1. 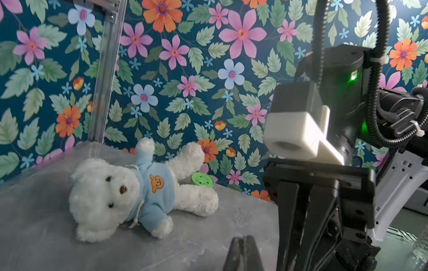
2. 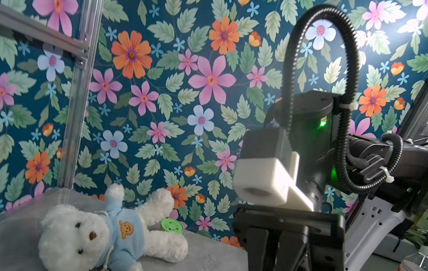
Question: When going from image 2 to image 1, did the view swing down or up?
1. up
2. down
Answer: 2

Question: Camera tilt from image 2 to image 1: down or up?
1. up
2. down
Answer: 2

